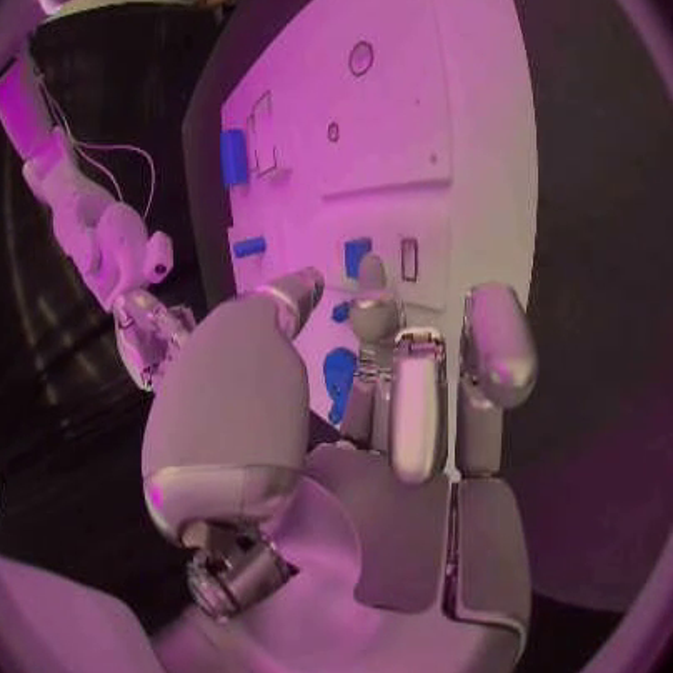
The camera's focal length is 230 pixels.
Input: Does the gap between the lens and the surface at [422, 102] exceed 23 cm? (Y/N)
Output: N.
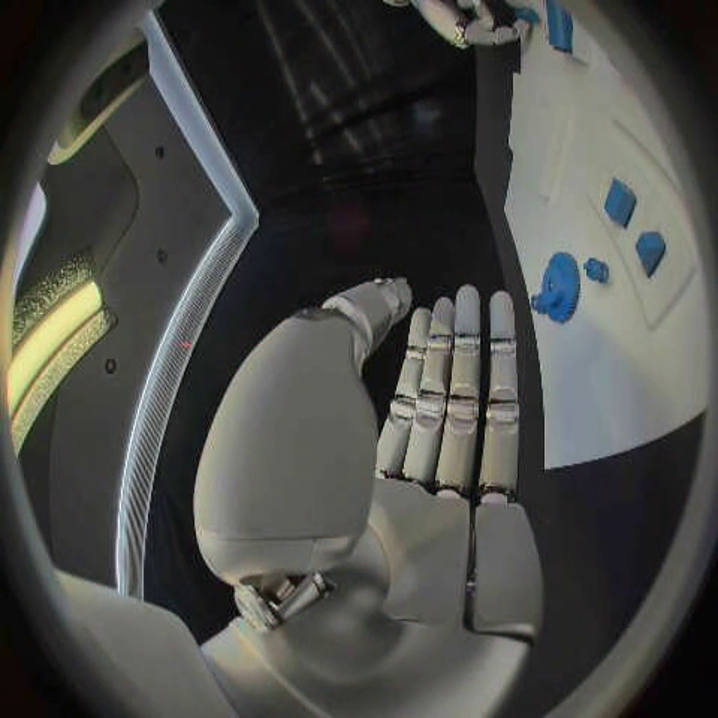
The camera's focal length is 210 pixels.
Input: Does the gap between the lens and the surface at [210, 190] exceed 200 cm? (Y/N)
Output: N.
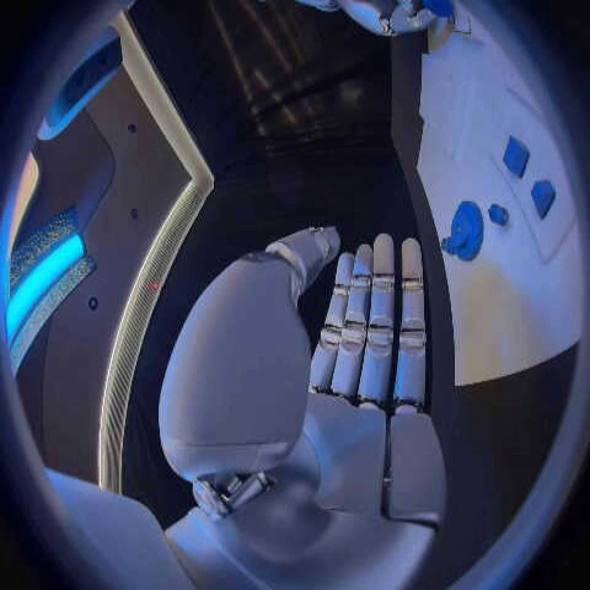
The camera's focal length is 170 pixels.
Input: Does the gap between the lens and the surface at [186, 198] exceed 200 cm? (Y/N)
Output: N.
